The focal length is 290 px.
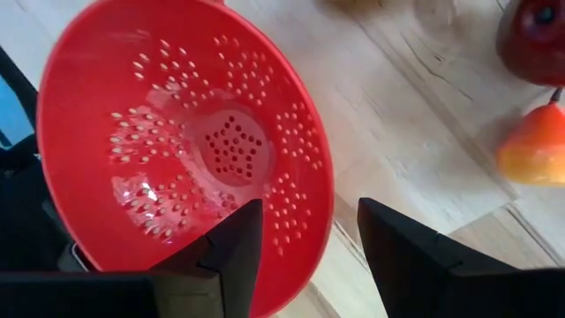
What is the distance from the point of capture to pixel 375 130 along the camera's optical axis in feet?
0.528

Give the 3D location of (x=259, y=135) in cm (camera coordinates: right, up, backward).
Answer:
(-1.6, 1.4, -16.2)

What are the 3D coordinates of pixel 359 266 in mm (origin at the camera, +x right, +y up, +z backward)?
(46, -69, -185)

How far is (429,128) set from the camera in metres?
0.152

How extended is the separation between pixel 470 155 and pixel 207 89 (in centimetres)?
14.4

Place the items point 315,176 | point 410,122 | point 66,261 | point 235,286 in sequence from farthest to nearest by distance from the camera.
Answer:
point 66,261 > point 410,122 > point 315,176 > point 235,286

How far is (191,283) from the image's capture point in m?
0.044

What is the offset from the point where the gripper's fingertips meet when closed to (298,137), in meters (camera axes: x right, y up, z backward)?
(-0.006, 0.030, -0.029)

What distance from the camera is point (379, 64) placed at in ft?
0.498

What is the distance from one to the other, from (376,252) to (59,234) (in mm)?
232

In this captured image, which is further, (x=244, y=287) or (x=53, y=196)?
(x=53, y=196)

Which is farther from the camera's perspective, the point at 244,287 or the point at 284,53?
the point at 284,53

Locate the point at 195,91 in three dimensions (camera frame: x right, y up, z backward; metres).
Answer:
(-0.052, 0.038, -0.159)

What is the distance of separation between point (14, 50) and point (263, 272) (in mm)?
274

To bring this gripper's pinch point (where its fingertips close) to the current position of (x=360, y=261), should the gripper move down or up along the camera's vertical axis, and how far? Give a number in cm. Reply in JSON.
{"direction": "down", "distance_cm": 4.6}

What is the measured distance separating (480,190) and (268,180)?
11.5cm

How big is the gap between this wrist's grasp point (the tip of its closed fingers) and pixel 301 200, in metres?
0.040

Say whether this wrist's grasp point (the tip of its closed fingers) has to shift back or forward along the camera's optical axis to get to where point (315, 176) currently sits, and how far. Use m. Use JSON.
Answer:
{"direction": "forward", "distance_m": 0.025}

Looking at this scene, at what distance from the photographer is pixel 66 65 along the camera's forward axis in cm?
13.3

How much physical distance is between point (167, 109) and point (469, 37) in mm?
164

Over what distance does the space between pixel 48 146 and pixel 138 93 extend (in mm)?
51

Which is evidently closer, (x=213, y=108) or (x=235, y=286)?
(x=235, y=286)

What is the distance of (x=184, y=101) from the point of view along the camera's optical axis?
0.540 ft

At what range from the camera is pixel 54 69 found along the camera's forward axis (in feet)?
0.429

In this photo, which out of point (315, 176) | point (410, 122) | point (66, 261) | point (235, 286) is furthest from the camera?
point (66, 261)

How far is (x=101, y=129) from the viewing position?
0.160 meters

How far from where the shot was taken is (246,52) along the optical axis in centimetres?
12.4
